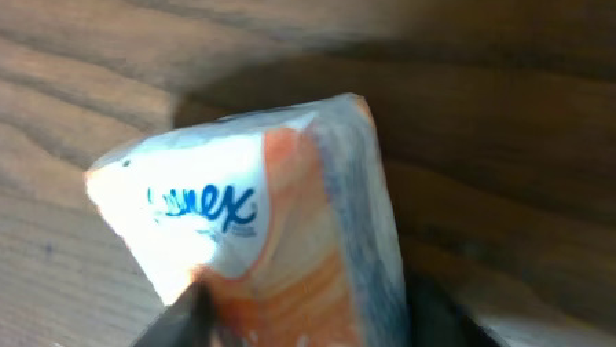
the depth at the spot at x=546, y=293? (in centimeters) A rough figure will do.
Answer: The camera is 9 centimeters from the spot at x=546, y=293.
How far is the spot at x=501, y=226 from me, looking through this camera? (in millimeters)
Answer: Roughly 89 millimeters from the viewpoint.
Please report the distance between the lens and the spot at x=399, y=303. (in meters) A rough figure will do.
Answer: It's about 0.08 meters away.
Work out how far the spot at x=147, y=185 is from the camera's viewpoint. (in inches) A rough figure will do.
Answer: 3 inches, roughly.
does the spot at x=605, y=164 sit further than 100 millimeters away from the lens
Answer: no
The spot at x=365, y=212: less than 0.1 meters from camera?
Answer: yes
